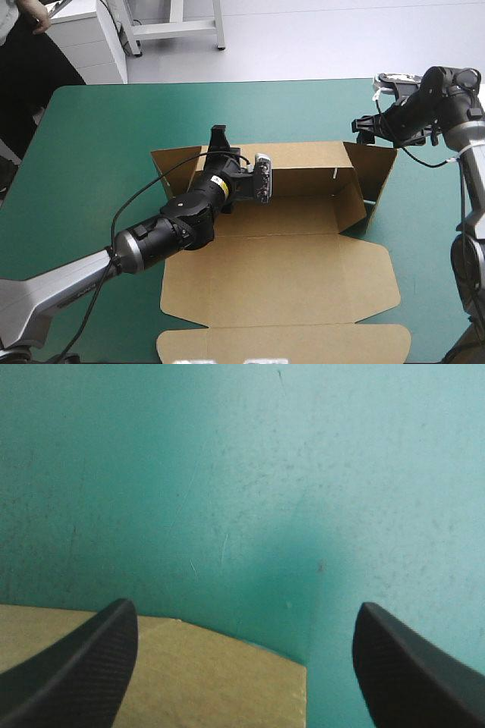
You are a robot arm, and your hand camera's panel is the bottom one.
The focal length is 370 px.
1. What depth would a depth sensor at the camera report for the surface at (407, 674)?
a: 0.9 inches b: 3.5 inches c: 1.4 inches d: 2.2 inches
b
2. What's the depth of the surface at (355, 413) in this frame?
a: 10.4 inches b: 18.0 inches
a
3. Determine the distance from the surface at (83, 518) to the surface at (172, 425).
a: 6.3 inches b: 4.0 inches
b
4. I want to know how far the surface at (123, 615) is from the camera.
a: 4.2 inches b: 22.1 inches c: 7.4 inches d: 12.8 inches
a
5. Estimate depth: the surface at (419, 424).
a: 7.2 inches b: 10.1 inches
b
